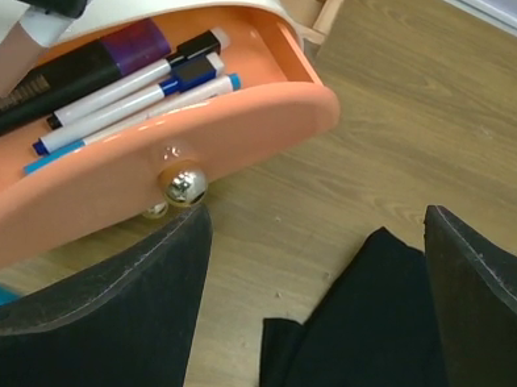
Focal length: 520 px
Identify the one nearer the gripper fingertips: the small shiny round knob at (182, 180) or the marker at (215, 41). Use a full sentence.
Of the small shiny round knob at (182, 180) and the marker at (215, 41), the manipulator's fingertips sit nearer to the small shiny round knob.
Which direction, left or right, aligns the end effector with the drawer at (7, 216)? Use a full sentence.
With respect to the fingers, the drawer at (7, 216) is located on the left.
